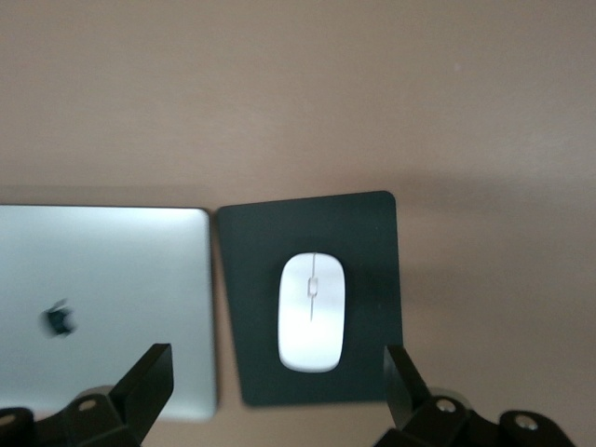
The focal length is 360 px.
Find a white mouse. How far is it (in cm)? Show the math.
Location: (313, 281)
Endpoints: (278, 311), (343, 313)
Size in the image = √((343 − 278)² + (313 − 311)²) = 65 px
Real size ≈ 5.8 cm
Distance = focal length × real size / size in the image = 360 × 5.8 / 65 = 32.1 cm
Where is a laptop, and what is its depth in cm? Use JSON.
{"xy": [102, 283], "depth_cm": 33.4}
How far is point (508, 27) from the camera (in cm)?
28.8
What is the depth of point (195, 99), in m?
0.309
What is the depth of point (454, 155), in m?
0.306
